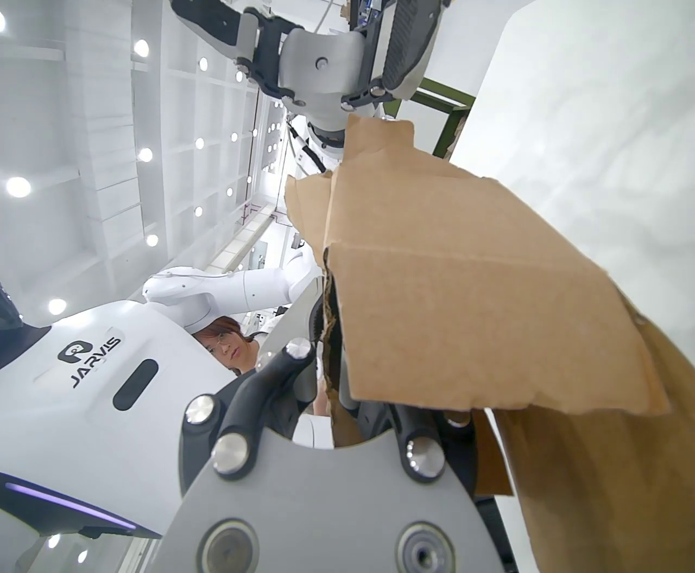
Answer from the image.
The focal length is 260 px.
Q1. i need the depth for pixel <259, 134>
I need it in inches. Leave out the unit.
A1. 235.3

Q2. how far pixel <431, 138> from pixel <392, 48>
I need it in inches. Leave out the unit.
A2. 35.9

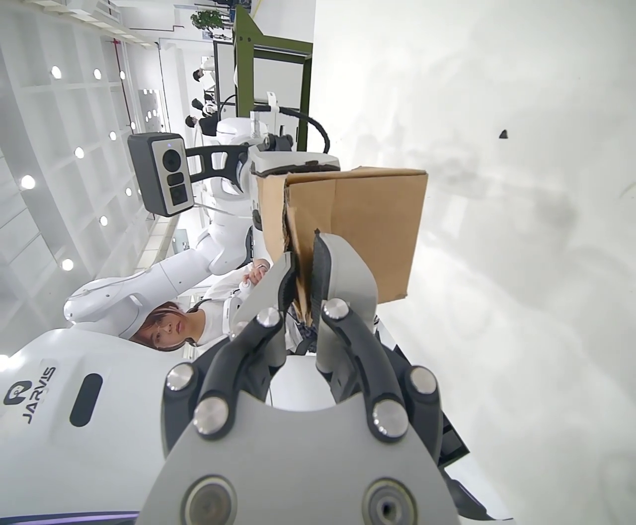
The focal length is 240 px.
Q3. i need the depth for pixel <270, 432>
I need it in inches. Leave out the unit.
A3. 2.1

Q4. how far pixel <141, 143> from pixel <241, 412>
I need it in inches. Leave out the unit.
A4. 8.0

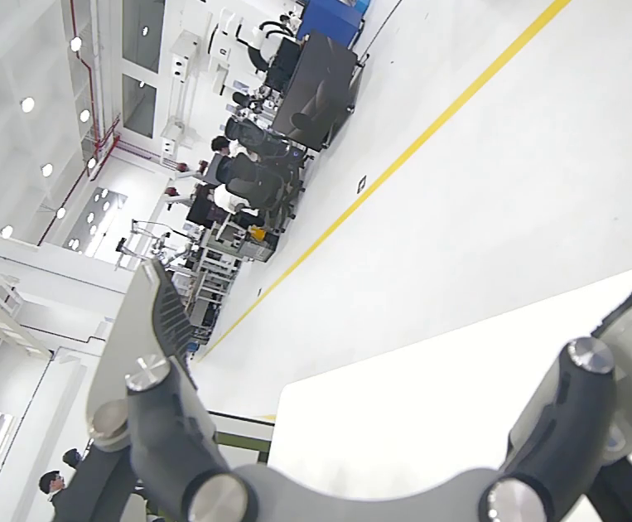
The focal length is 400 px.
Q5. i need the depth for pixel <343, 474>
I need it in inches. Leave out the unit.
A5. 22.0

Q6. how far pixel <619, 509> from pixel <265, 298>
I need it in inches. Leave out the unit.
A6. 142.5

